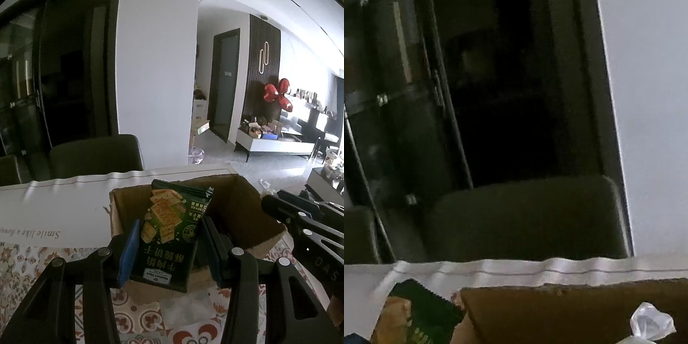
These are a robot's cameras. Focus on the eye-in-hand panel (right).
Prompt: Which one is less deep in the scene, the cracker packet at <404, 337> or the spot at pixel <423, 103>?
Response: the cracker packet at <404, 337>

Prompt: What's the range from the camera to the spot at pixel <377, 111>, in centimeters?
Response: approximately 181.8 centimeters

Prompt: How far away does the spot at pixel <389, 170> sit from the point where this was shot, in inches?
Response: approximately 75.5 inches

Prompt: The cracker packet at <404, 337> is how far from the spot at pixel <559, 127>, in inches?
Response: approximately 57.3 inches

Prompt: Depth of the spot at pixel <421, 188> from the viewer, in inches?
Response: approximately 73.7 inches

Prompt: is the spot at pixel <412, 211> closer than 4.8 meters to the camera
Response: yes

